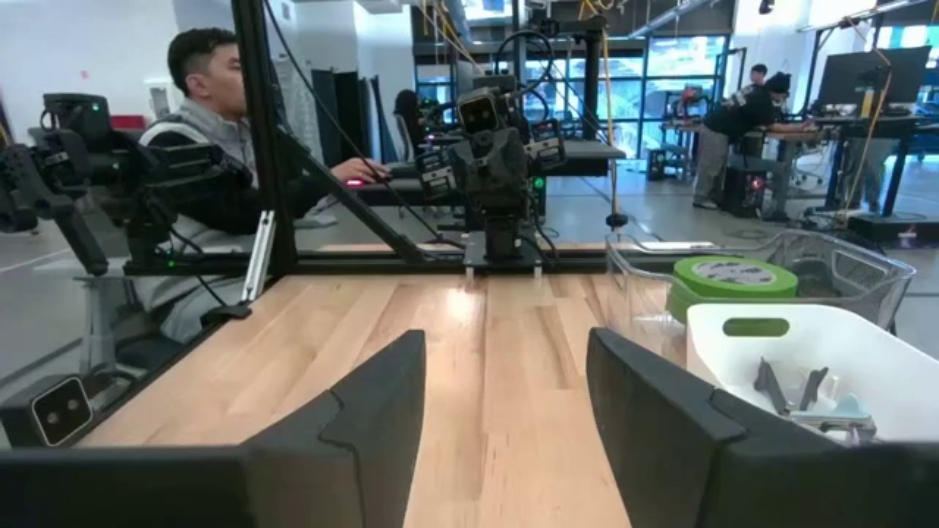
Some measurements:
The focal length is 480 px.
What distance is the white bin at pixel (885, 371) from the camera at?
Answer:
360 mm.
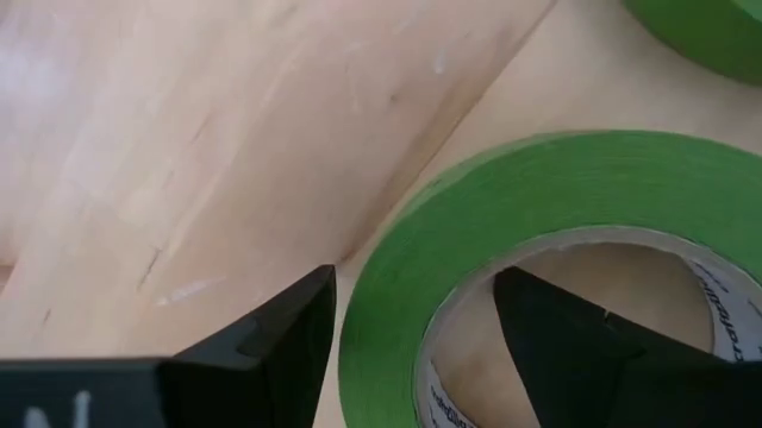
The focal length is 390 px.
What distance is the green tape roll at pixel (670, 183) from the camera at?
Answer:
69 mm.
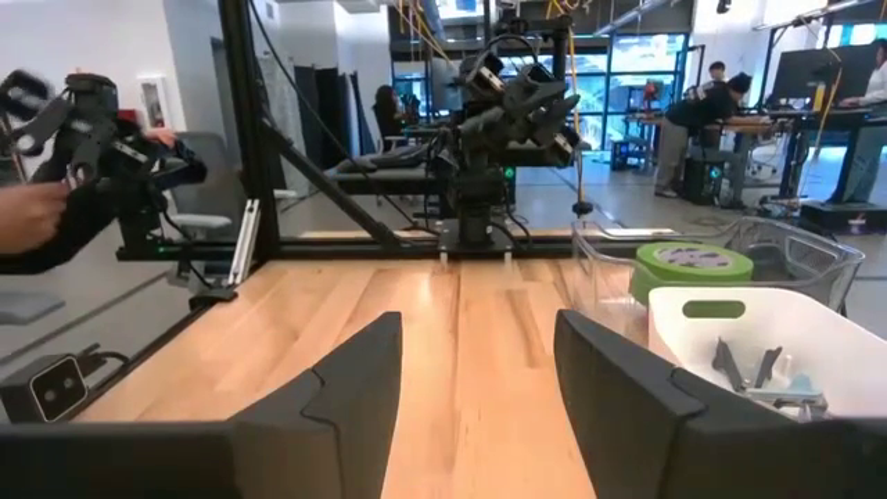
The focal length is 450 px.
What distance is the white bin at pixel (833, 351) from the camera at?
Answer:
363 mm.
